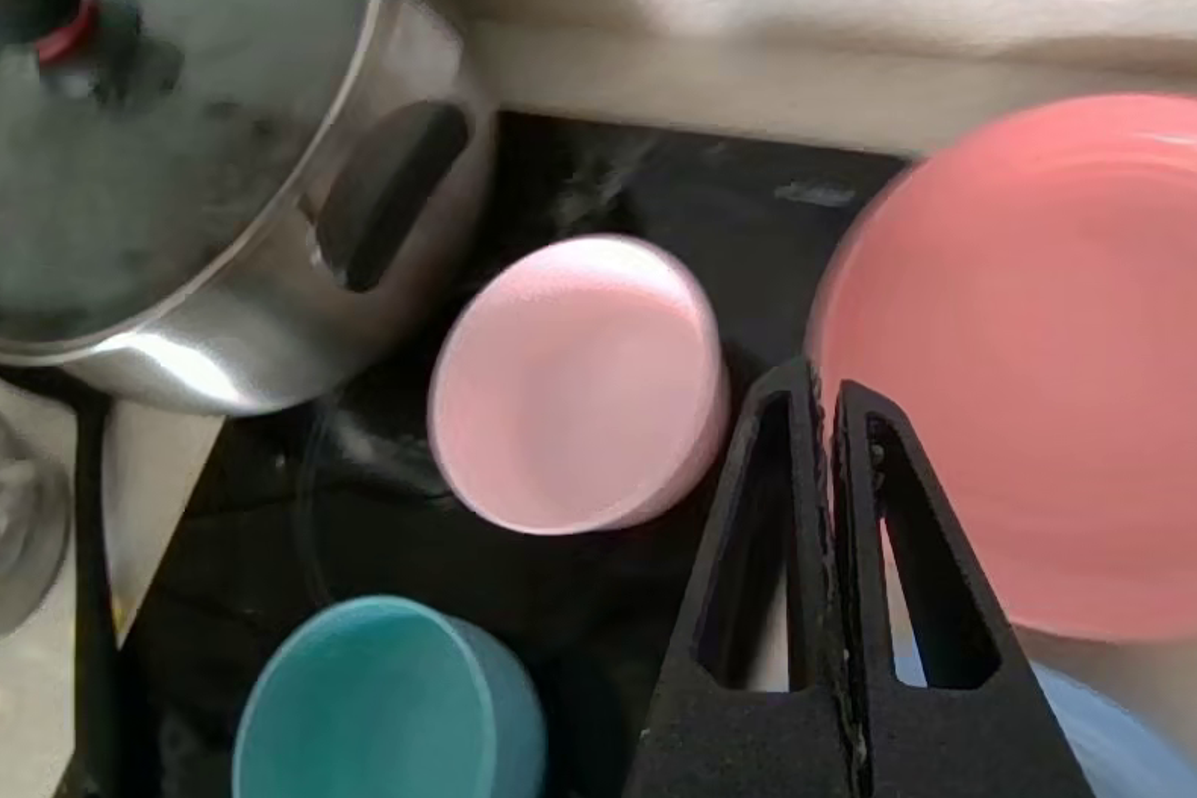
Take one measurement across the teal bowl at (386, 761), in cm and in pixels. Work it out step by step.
True span ≈ 12.1 cm
Opposite edges: (234, 761), (544, 761)
Apparent span = 544 − 234 = 310 px
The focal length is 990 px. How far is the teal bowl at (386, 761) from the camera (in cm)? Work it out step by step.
Depth = focal length × true span ÷ apparent span = 990 × 12.1 ÷ 310 = 38.6 cm
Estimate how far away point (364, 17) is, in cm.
37.6
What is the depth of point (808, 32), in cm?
46.2
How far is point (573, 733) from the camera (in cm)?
38.9
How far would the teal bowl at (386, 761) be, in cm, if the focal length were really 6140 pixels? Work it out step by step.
Depth = focal length × true span ÷ apparent span = 6140 × 12.1 ÷ 310 = 239.7 cm
